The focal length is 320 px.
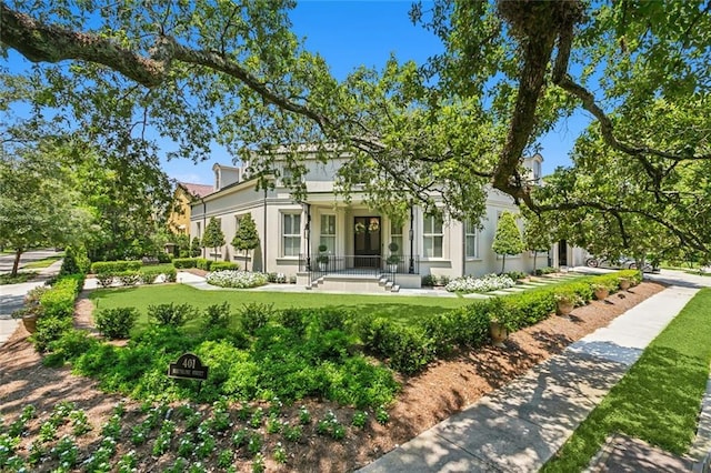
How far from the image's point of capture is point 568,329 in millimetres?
7969

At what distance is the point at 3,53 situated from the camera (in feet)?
10.7

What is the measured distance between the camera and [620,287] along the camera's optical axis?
1310 centimetres

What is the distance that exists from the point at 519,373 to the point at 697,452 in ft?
7.17

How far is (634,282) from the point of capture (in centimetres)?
1458

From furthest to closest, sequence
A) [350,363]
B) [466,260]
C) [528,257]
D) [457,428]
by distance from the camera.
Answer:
[528,257] > [466,260] > [350,363] > [457,428]

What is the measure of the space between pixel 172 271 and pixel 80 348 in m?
12.3

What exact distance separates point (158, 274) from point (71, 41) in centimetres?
1612

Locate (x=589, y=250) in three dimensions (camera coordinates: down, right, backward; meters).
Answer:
(0.32, 5.41, -7.45)

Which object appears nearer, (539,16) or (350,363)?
(539,16)

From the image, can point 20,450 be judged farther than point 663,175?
No

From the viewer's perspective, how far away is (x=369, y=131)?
7.21m

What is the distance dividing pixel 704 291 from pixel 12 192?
2691 centimetres

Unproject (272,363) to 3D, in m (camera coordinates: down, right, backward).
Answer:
(1.82, -1.19, -4.62)

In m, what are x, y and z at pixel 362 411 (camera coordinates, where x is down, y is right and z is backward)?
(2.10, 0.09, -3.87)

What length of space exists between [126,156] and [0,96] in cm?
527

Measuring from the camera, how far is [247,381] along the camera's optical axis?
423 cm

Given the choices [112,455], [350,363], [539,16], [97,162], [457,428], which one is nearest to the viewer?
[539,16]

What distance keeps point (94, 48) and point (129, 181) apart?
10.3 feet

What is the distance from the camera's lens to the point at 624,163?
19.9 feet

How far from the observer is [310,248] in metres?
15.9

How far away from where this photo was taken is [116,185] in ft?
19.5

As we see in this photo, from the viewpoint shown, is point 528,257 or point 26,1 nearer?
point 26,1
